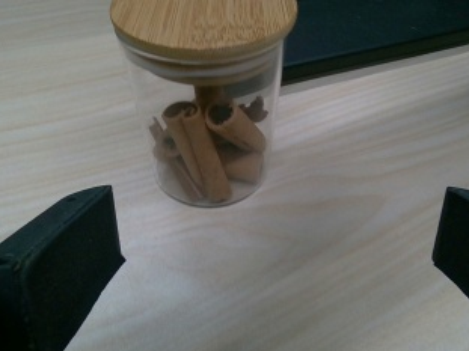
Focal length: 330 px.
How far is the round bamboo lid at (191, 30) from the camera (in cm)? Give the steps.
True span ~ 5.6 cm
Endpoints: (116, 30), (288, 30)
Span in the image = 288 - 116 = 172 px
Depth = focal length * true span / span in the image = 330 * 5.6 / 172 = 10.7 cm
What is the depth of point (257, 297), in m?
0.141
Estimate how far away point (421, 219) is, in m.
0.169
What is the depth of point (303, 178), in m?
0.183
